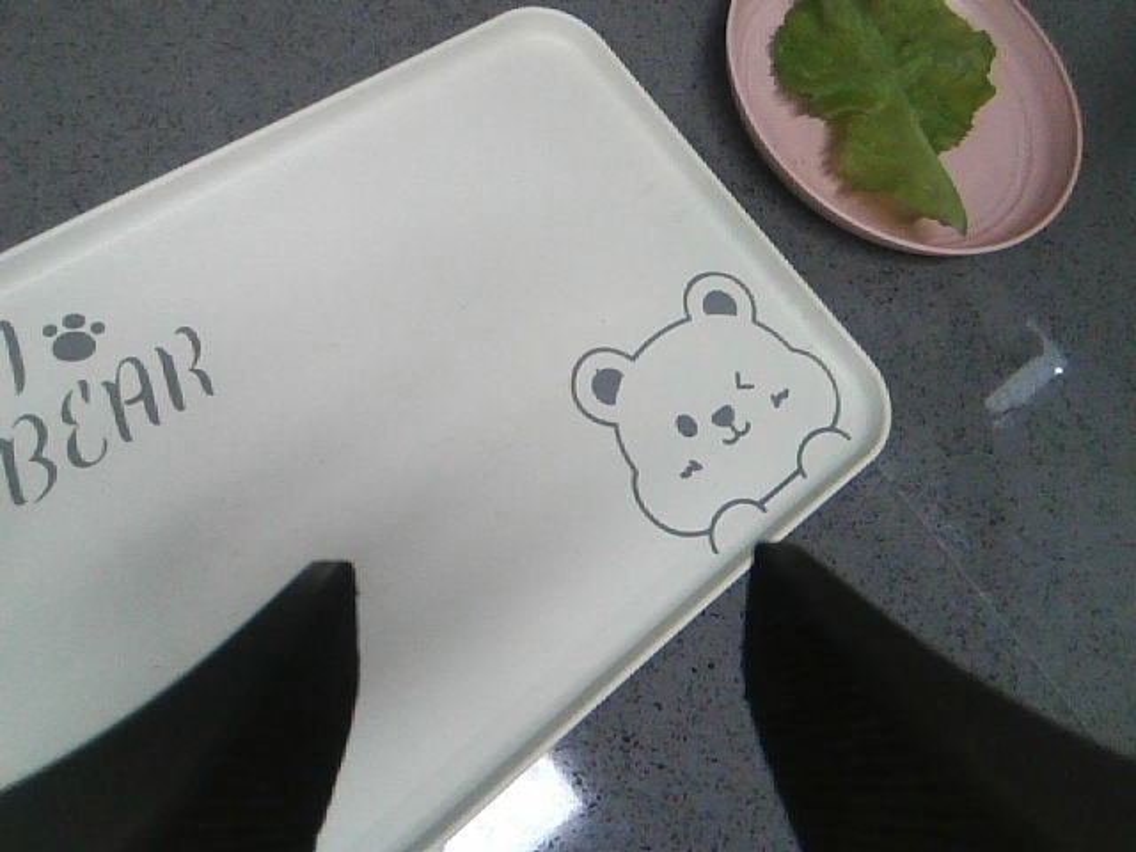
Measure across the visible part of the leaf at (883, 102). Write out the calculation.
Actual size ≈ 10.5 cm
Edges: (782, 82), (972, 120)
Size in the image = √((972 - 782)² + (120 - 82)²) = 194 px
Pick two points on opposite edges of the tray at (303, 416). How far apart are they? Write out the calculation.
Actual size ≈ 27.1 cm
Edges: (121, 199), (566, 729)
Size in the image = √((566 - 121)² + (729 - 199)²) = 692 px
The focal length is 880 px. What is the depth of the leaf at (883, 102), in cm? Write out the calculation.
Depth = focal length · actual size / size in the image = 880 · 10.5 / 194 = 47.6 cm
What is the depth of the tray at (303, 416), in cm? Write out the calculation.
Depth = focal length · actual size / size in the image = 880 · 27.1 / 692 = 34.5 cm
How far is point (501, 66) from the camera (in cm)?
41.8
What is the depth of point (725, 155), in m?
0.440
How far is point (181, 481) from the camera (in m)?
0.328
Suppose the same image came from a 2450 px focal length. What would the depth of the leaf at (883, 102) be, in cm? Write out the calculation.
Depth = focal length · actual size / size in the image = 2450 · 10.5 / 194 = 132.6 cm
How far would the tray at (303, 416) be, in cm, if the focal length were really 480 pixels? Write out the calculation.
Depth = focal length · actual size / size in the image = 480 · 27.1 / 692 = 18.8 cm
